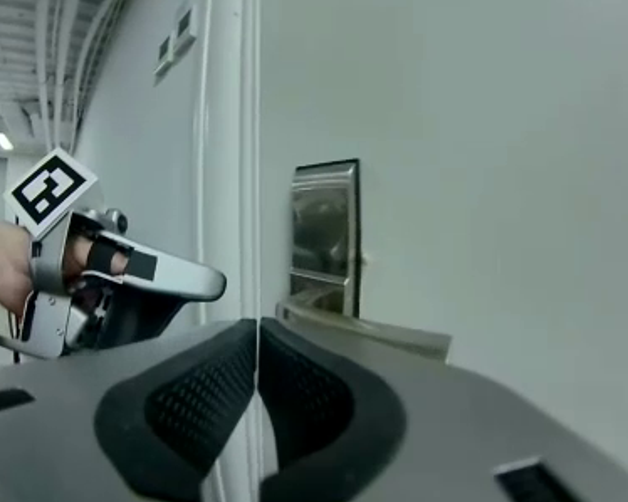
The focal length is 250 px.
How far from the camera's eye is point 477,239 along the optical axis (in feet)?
0.56

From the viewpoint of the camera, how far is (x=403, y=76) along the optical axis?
0.570 ft

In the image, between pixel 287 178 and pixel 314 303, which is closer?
pixel 314 303

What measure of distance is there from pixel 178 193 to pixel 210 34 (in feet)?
0.93

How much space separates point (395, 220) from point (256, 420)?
341 mm

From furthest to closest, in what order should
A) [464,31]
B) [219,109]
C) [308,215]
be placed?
[219,109] > [308,215] > [464,31]

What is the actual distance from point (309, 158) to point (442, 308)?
174mm

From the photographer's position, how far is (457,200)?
0.568 ft

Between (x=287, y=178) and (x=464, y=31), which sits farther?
(x=287, y=178)

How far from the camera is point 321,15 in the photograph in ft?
0.65

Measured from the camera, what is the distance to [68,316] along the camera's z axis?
129 millimetres

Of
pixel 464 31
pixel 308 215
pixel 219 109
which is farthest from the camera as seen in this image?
pixel 219 109

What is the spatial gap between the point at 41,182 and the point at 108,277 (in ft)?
0.32

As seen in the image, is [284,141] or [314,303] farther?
[284,141]

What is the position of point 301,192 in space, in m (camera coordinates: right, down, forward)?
(-0.011, -0.057, 0.243)

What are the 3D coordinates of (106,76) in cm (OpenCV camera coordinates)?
(-125.3, -103.6, 97.4)

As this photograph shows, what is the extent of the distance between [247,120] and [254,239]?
151 millimetres

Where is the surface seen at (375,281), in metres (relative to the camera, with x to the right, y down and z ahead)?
(0.051, 0.026, 0.220)

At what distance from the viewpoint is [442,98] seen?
0.16m

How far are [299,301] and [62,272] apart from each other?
182 millimetres

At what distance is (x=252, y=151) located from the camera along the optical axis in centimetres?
28.3

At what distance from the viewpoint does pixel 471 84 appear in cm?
14.9

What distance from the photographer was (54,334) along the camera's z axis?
121 mm
